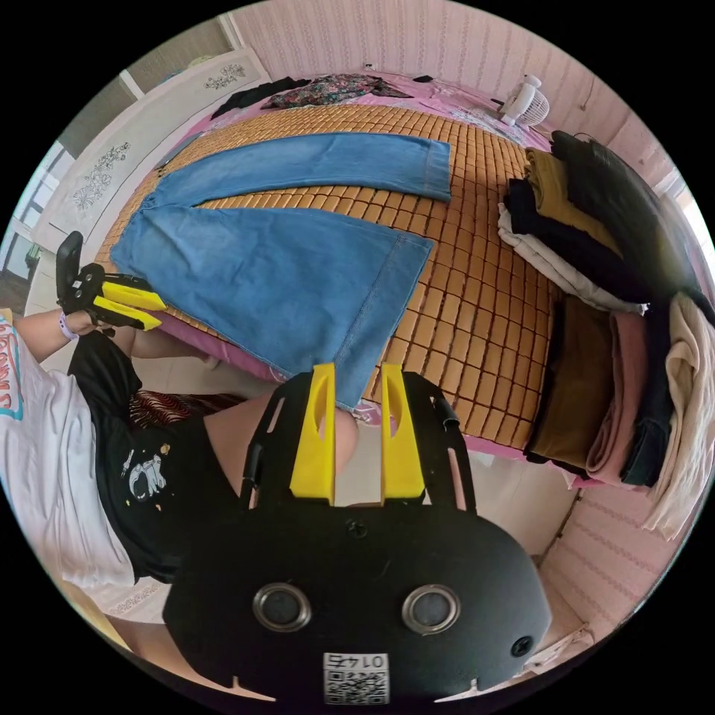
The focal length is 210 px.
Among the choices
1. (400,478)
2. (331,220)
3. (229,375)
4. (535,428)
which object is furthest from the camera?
(229,375)

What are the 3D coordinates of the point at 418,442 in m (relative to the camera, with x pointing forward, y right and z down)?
(0.072, 0.022, 0.028)

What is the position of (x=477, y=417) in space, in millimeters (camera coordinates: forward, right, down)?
(231, 148, 65)

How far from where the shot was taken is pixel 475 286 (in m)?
0.250

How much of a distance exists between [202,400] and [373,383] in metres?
0.626

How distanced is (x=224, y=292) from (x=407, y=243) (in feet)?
0.927

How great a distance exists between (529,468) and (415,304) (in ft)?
3.339

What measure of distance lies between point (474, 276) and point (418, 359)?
0.147 metres

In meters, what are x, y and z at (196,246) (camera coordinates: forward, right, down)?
(0.299, -0.318, -0.233)

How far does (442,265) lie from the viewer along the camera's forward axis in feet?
0.841

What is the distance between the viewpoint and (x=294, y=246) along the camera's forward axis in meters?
0.274

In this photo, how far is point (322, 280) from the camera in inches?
10.34

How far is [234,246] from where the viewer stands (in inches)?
11.37

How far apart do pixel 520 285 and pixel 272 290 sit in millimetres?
365

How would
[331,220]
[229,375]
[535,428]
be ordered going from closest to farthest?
1. [535,428]
2. [331,220]
3. [229,375]

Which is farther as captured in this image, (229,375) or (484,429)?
(229,375)

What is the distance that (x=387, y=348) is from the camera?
0.820 feet

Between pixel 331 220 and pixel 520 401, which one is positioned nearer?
pixel 520 401

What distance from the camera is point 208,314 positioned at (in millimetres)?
276

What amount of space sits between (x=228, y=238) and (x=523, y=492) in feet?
4.467

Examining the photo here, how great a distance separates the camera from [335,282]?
0.261 m

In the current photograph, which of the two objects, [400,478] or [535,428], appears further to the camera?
[535,428]

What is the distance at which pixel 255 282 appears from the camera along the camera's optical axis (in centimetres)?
27.3
